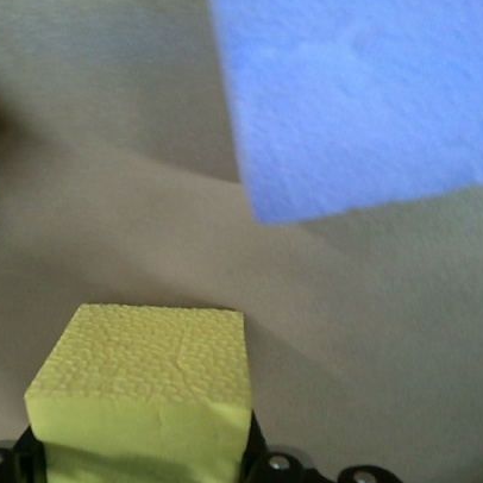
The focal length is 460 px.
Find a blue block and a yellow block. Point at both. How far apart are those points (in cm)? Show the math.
Blue block: at (384, 85), depth ≈ 13.2 cm
Yellow block: at (139, 400), depth ≈ 11.8 cm
Offset in the image plane ≈ 11.1 cm
Depth offset = 13.2 − 11.8 = 1.4 cm
Total distance = √(offset in the image plane² + depth offset²) = √(11.1² + 1.4²) = 11.2 cm
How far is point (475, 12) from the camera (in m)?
0.124
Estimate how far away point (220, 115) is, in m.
0.148
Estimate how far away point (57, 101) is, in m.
0.151
